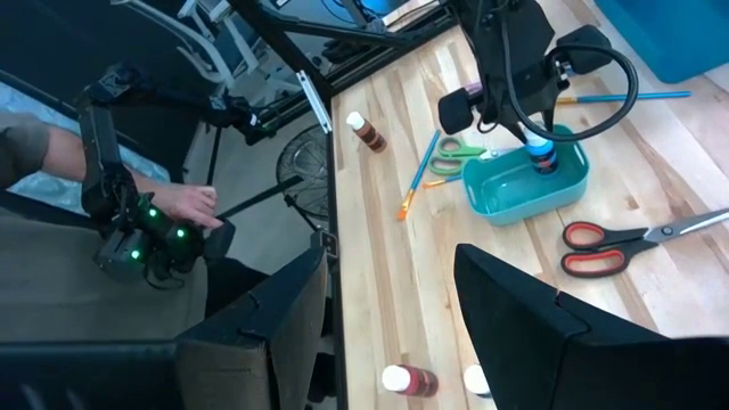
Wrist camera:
(1) Left or right: which way must the jaws travel to line up with the red scissors seen at (608, 252)?
Solution: right
(2) How far to go forward till I'm level with the white cap seen at (395, 375)? (Unit: millimetres) Digits only.
Solution: 232
(3) Wrist camera view: which way, up or down, to aim the gripper at the white cap seen at (395, 375)?
Solution: down
